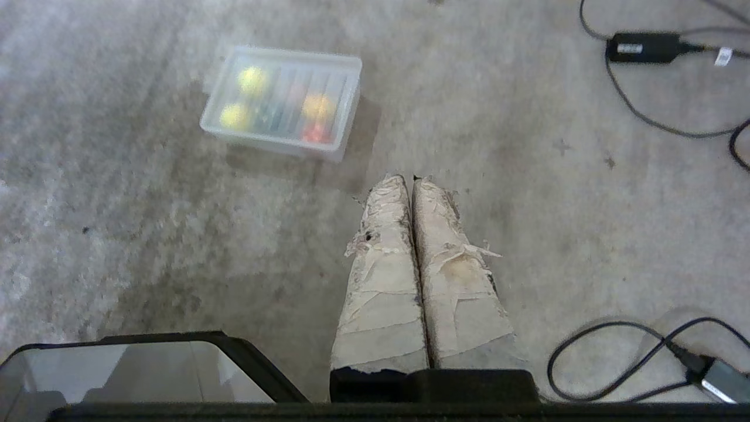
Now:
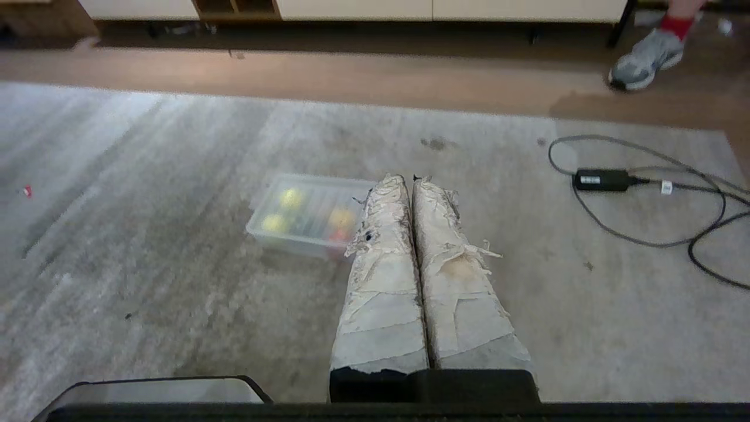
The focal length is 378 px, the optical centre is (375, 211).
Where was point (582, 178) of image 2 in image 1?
[620, 46]
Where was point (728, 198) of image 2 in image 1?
out of view
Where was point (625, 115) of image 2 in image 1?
out of view
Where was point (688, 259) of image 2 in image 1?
[727, 153]
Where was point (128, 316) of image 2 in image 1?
[85, 230]
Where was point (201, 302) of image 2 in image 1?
[165, 211]
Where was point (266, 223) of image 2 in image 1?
[225, 115]
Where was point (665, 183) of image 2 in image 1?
[724, 50]
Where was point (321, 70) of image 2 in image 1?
out of view
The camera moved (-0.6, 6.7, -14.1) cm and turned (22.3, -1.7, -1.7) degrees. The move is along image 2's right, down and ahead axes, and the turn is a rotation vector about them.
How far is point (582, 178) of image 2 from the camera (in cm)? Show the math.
Same point in image 1: (620, 46)
Lens distortion: small
Without the rotation = (620, 46) rotated by (-22.3, 1.7, 1.7) degrees = (618, 208)
Disparity in x = 618 - 582 = 36 px
Pixels from centre = 618 - 375 = 243 px
Depth = (focal length * move right - pixels from centre * move ahead) / disparity = (378 * (-0.6) - 243 * (-14.1)) / 36 = (-226.8 - (-3426.3)) / 36 = 3199.5 / 36 = 88.9 cm
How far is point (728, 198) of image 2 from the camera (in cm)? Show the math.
Same point in image 1: out of view, so can't triangulate
Depth ≈ 84.6 cm
